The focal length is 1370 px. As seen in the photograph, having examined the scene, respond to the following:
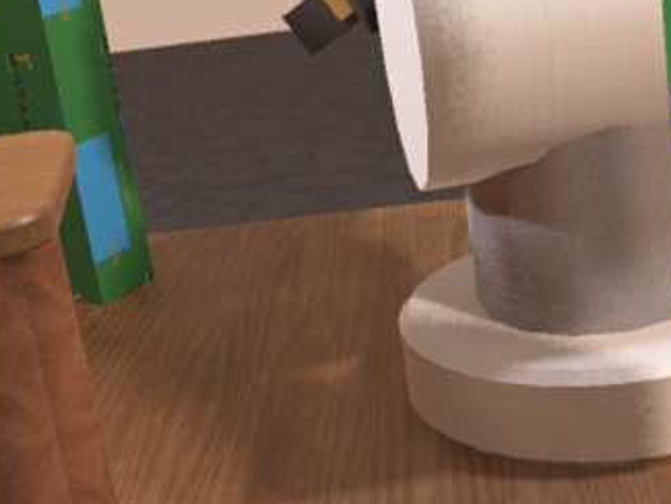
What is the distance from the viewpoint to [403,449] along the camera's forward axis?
47.9 cm

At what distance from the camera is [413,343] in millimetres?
482

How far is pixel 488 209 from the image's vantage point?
467 mm

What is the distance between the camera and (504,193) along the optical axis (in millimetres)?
456

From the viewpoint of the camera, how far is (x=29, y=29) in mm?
622

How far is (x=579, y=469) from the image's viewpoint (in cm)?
44.7

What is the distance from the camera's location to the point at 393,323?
1.926 feet

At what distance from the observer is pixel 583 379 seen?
0.43 m

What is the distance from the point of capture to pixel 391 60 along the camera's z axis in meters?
0.49
